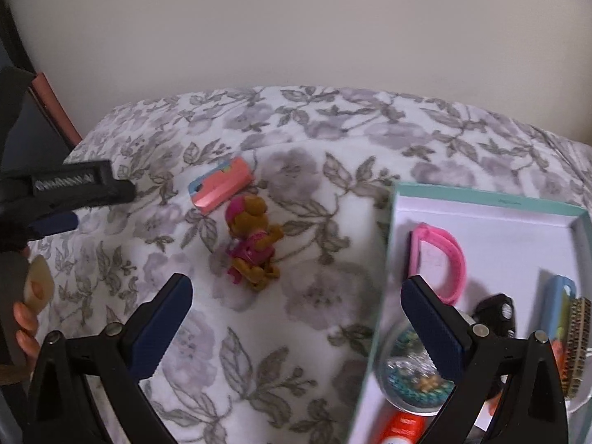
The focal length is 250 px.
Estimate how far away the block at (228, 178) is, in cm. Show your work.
Actual size: about 7.1 cm
Edge pixels: (192, 202), (249, 165)
Apparent size = sqrt((249 - 192)^2 + (202 - 165)^2) = 68 px
Distance from the camera = focal length * actual size / apparent size = 250 * 7.1 / 68 = 26.1 cm
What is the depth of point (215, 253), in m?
0.225
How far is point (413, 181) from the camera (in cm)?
22.6
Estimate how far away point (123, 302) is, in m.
0.208
